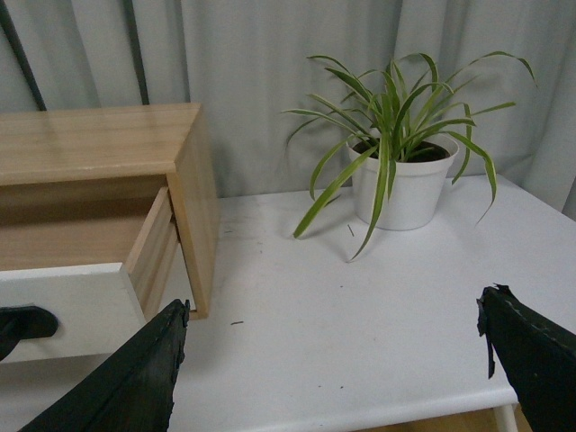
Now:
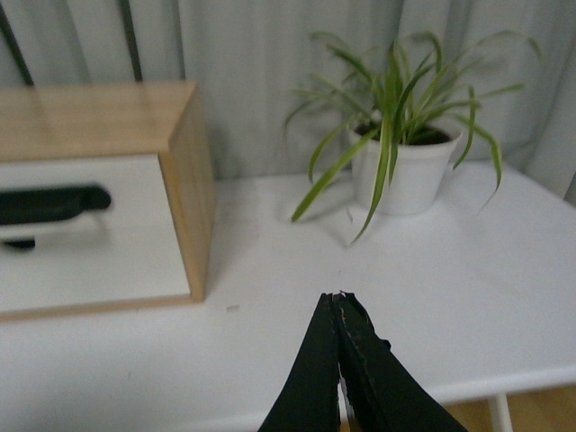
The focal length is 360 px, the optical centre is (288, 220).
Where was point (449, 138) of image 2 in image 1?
[446, 154]
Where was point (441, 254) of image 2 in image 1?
[441, 267]
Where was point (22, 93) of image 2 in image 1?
[34, 117]
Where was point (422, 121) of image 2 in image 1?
[419, 138]
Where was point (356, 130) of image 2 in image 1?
[355, 148]
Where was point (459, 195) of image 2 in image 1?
[458, 209]
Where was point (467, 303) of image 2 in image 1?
[467, 316]
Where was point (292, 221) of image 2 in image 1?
[295, 237]
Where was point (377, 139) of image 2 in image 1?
[376, 157]
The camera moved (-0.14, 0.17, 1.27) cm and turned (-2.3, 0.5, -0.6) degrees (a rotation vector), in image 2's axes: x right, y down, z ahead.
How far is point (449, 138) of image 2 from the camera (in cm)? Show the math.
Match in image 1: (446, 154)
Lens distortion: small
Without the rotation = (446, 154) rotated by (2.3, -0.5, 0.6) degrees = (444, 141)
Parallax in x = 444 - 449 = -5 px, too small to triangulate
Depth by eye ≈ 55.8 cm
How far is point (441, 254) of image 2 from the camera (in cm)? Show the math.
Match in image 1: (441, 267)
Lens distortion: small
Without the rotation = (441, 267) rotated by (2.3, -0.5, 0.6) degrees = (436, 254)
Parallax in x = 436 - 441 = -5 px, too small to triangulate
Depth by eye ≈ 51.1 cm
